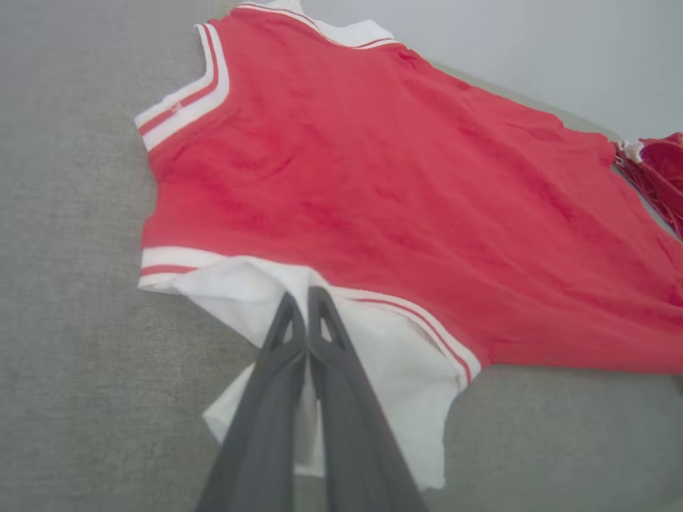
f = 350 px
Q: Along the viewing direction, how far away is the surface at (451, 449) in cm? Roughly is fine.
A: 17
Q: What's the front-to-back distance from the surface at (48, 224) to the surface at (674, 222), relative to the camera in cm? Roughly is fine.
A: 26
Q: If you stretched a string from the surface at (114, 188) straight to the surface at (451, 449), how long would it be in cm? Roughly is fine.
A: 20
